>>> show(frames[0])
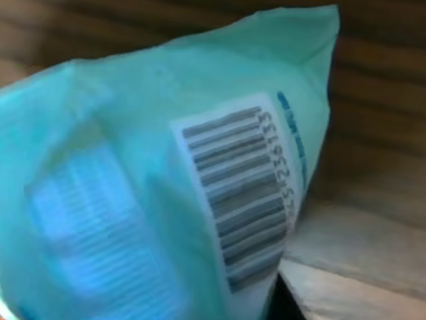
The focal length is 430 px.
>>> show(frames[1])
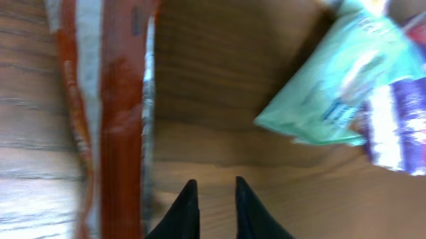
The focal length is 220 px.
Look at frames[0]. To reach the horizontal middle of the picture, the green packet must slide right.
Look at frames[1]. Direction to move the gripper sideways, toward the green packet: right.
